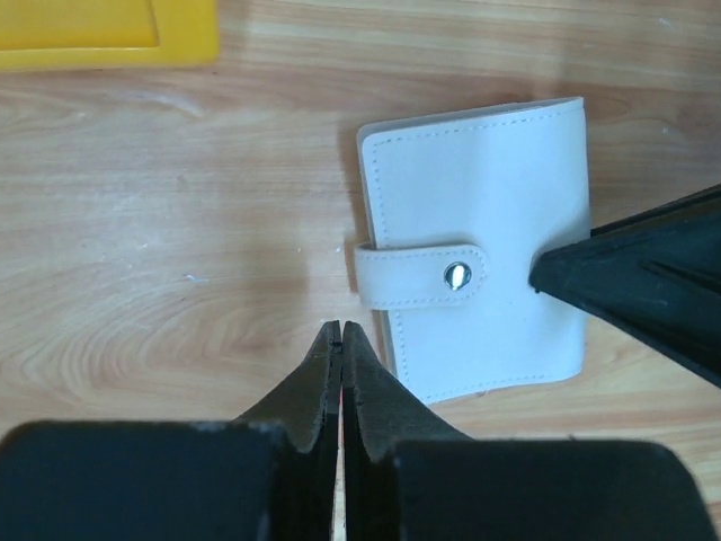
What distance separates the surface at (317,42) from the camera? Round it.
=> Depth: 6 inches.
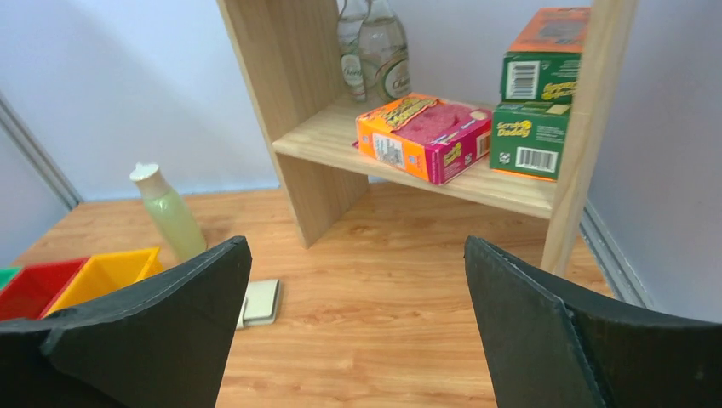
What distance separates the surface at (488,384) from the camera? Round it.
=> Depth: 16 inches.
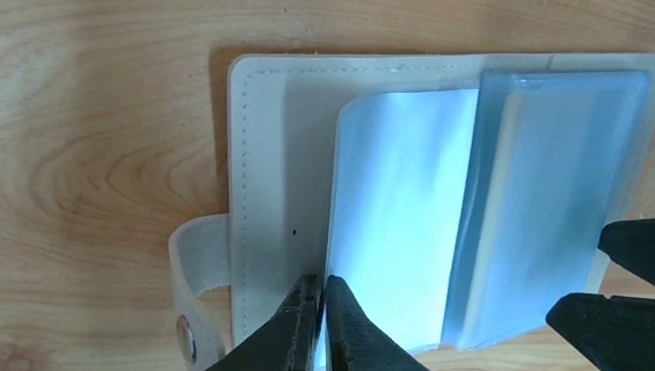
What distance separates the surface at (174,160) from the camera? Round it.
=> Depth: 5 inches.
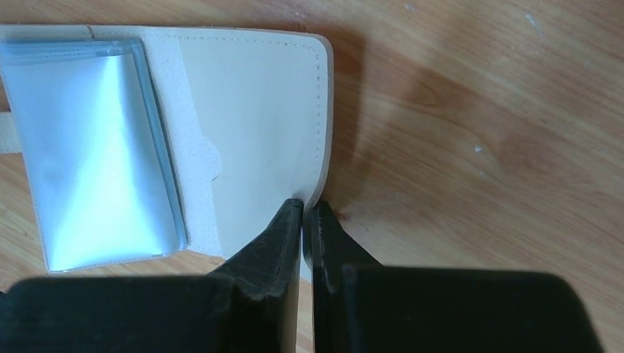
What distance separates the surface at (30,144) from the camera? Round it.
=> Depth: 6 inches.
